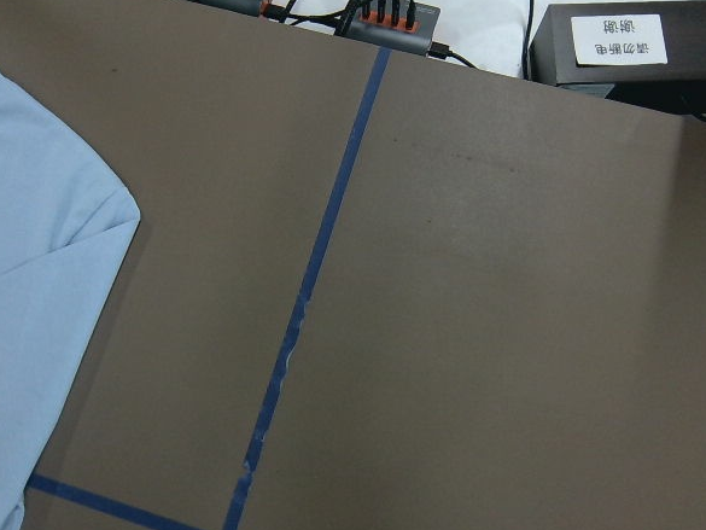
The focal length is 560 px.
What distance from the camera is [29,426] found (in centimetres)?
41.3

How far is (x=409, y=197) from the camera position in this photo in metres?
0.44

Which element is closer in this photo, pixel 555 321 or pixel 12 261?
pixel 555 321

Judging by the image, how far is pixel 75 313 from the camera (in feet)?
1.41

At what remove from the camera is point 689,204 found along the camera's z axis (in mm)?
428

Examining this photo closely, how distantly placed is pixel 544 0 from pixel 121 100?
1.429 ft

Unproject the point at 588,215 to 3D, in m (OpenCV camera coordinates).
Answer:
(0.182, -0.038, 0.429)

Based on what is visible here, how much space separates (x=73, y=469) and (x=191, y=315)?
13.6cm

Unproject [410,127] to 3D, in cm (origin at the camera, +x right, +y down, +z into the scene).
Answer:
(4.7, -11.2, 45.0)

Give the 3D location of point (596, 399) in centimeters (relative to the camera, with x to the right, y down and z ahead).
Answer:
(17.5, 9.6, 40.2)

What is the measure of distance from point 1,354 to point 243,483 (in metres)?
0.21

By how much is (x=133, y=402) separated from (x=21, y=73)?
0.30 meters

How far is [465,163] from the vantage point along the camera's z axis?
0.44m

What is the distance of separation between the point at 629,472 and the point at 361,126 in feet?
1.06

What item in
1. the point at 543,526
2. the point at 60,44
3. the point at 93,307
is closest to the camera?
the point at 543,526

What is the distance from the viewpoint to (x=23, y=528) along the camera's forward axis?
39.9 centimetres

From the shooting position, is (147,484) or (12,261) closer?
(147,484)

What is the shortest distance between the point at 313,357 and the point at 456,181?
17.7 centimetres

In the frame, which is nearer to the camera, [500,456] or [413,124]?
[500,456]

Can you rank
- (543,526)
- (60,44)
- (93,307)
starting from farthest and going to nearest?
(60,44) > (93,307) > (543,526)

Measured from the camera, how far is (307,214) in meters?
0.44

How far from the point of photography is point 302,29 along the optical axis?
1.549ft

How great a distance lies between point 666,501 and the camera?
1.266 ft
